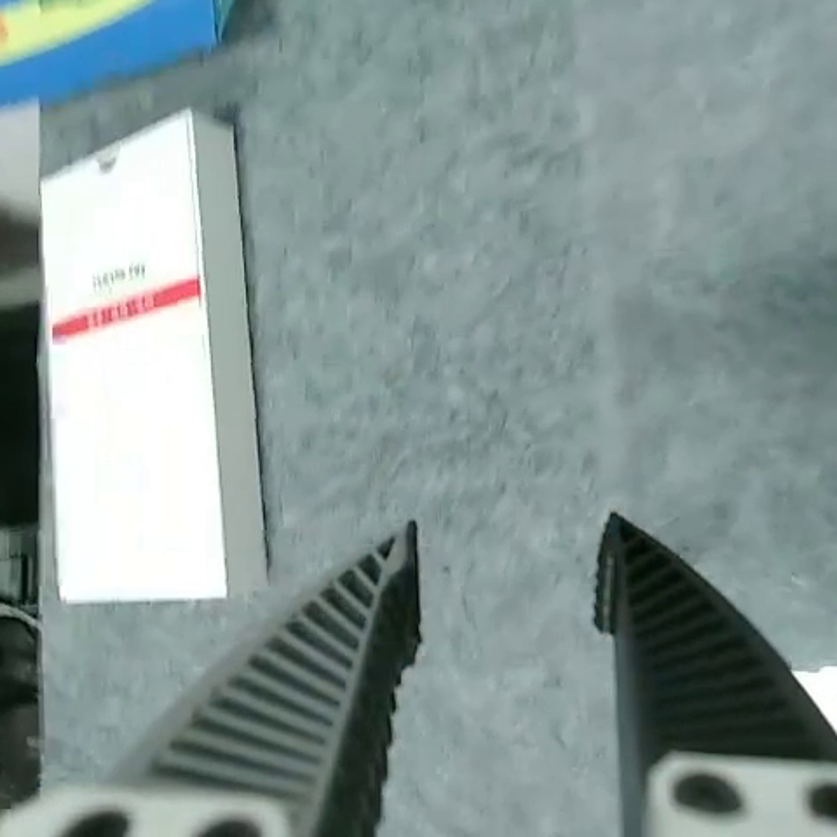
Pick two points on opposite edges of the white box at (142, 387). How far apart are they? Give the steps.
Real size ≈ 17.8 cm
Edges: (124, 138), (159, 600)
Apparent size = √((159 − 124)² + (600 − 138)²) = 463 px
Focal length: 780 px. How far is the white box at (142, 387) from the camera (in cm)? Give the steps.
Depth = focal length × real size / apparent size = 780 × 17.8 / 463 = 30.0 cm
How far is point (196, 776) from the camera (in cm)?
7.9
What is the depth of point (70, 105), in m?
0.37
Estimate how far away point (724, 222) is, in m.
0.22
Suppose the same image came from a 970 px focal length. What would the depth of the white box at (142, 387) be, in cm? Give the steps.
Depth = focal length × real size / apparent size = 970 × 17.8 / 463 = 37.3 cm
